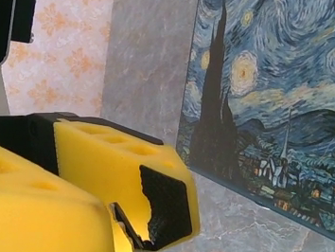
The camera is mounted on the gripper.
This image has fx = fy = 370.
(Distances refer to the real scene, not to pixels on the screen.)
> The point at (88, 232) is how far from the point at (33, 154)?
8.1 centimetres
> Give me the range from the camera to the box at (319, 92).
15.1 centimetres
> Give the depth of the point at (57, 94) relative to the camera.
71.6 centimetres
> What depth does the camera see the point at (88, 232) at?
6.7 centimetres
